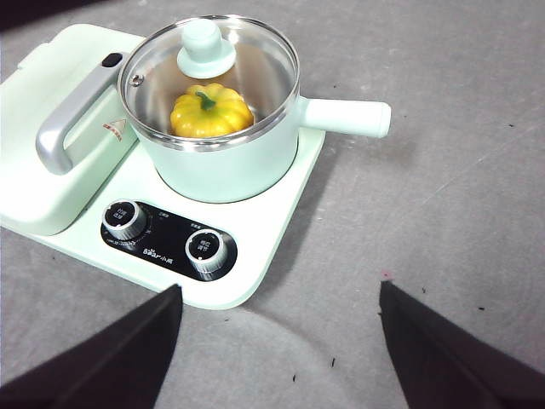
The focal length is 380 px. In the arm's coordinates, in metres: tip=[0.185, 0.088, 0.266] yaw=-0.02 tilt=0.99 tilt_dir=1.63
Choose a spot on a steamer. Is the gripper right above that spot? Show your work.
Steamer: pixel (231, 166)
Spot straight below the gripper: (309, 408)
Error right in the image ~ -0.055 m
Error up in the image ~ 0.164 m
Image right, in the arm's axes = (cos(yaw), sin(yaw)) = (cos(-0.02), sin(-0.02)) = (1.000, -0.020)
Image up, in the arm's axes = (-sin(yaw), cos(yaw)) = (0.020, 1.000)
Move = error right * image right + error up * image up = -0.055 * (1.000, -0.020) + 0.164 * (0.020, 1.000) = (-0.052, 0.165) m
Goal = tip + move = (0.185, 0.088) + (-0.052, 0.165) = (0.133, 0.253) m
Distance to move = sqrt((-0.052)**2 + 0.165**2) = 0.173 m
Lined up (within 0.02 m)? 0.173 >= 0.02, so no
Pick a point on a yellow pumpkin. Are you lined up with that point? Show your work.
Yellow pumpkin: pixel (211, 112)
Spot straight below the gripper: (309, 408)
Error right in the image ~ -0.080 m
Error up in the image ~ 0.233 m
Image right, in the arm's axes = (cos(yaw), sin(yaw)) = (cos(-0.02), sin(-0.02)) = (1.000, -0.020)
Image up, in the arm's axes = (-sin(yaw), cos(yaw)) = (0.020, 1.000)
Move = error right * image right + error up * image up = -0.080 * (1.000, -0.020) + 0.233 * (0.020, 1.000) = (-0.075, 0.235) m
Goal = tip + move = (0.185, 0.088) + (-0.075, 0.235) = (0.110, 0.323) m
Distance to move = sqrt((-0.075)**2 + 0.235**2) = 0.247 m
Lined up (within 0.02 m)? 0.247 >= 0.02, so no
